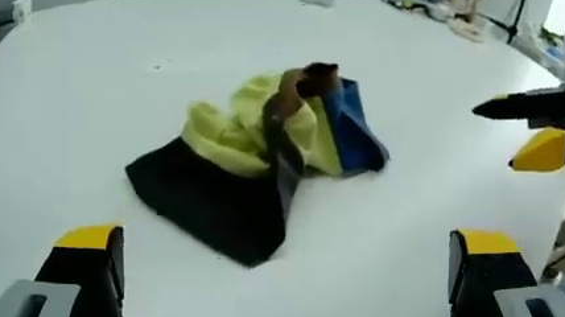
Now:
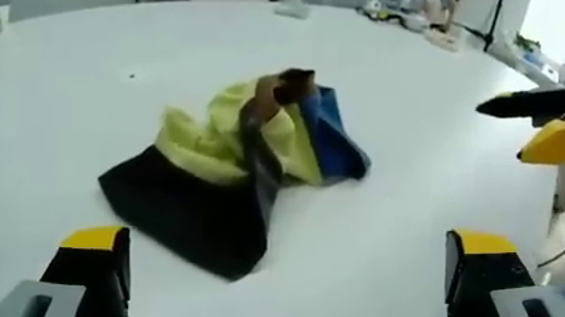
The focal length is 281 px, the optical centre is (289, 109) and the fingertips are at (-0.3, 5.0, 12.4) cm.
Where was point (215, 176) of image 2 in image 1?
[239, 168]
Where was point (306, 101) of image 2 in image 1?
[329, 94]
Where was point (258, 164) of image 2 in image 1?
[281, 158]
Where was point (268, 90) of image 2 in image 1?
[291, 85]
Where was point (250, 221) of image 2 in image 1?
[270, 212]
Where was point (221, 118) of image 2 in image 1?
[245, 112]
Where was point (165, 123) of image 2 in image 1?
[191, 116]
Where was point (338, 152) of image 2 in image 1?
[358, 145]
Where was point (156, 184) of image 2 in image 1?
[181, 174]
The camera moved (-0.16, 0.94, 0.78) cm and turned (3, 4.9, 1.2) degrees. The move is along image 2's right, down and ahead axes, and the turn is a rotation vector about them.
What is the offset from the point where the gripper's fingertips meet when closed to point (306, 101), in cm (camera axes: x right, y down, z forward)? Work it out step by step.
Match in image 1: (329, 94)
Lens distortion: small
Without the rotation = (329, 94) rotated by (-3, -4.9, -1.2) degrees = (305, 108)
Disparity in y = 108 - 101 = 7 px, too small to triangulate
Depth: about 30.1 cm
Right of the camera = (x - centre x) * depth / focal length = (306 - 289) * 30.1 / 281 = 1.8 cm
Down from the camera = (y - centre y) * depth / focal length = (101 - 109) * 30.1 / 281 = -0.9 cm
From the fingertips = (right, down, depth) - fingertips = (1.8, -0.9, 30.1) - (-0.3, 5.0, 12.4) = (2.1, -5.9, 17.7) cm
Between the fingers? no
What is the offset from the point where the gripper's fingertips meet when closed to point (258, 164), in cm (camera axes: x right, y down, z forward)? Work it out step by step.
Match in image 1: (281, 158)
Lens distortion: small
Without the rotation = (281, 158) rotated by (-3, -4.9, -1.2) degrees = (258, 174)
Disparity in y = 174 - 164 = 10 px
Pixels from centre = 174 - 109 = 65 px
Depth = (focal length * move down - pixels from centre * move ahead) / disparity = (281 * 0.94 - 65 * 0.78) / 10 = (264.14 - 50.7) / 10 = 213.44 / 10 = 21.3 cm
Right of the camera = (x - centre x) * depth / focal length = (258 - 289) * 21.3 / 281 = -2.3 cm
Down from the camera = (y - centre y) * depth / focal length = (164 - 109) * 21.3 / 281 = 4.2 cm
From the fingertips = (right, down, depth) - fingertips = (-2.3, 4.2, 21.3) - (-0.3, 5.0, 12.4) = (-2.0, -0.8, 8.9) cm
Between the fingers? no
